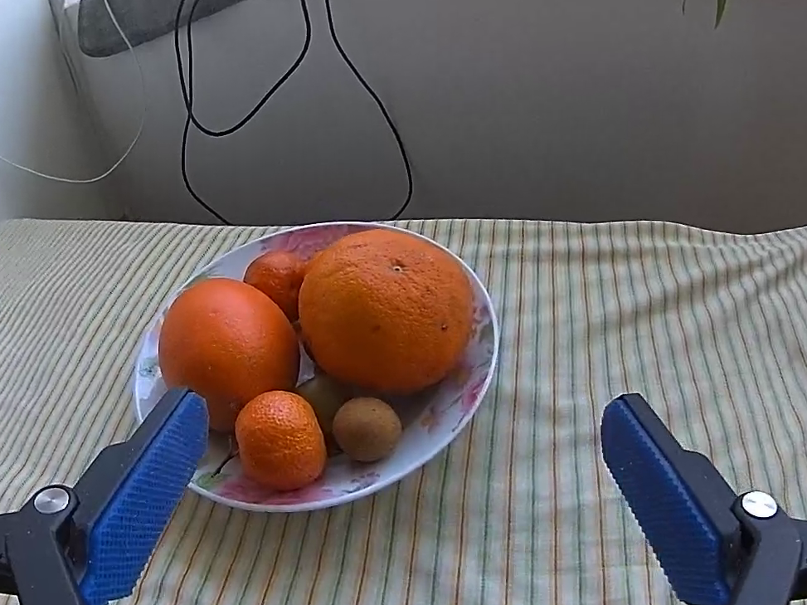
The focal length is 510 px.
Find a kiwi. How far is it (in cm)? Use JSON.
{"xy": [367, 427], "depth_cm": 18.2}
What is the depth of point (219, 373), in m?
0.189
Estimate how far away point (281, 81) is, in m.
0.503
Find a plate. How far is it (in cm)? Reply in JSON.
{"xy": [436, 412], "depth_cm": 20.5}
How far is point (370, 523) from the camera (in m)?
0.190
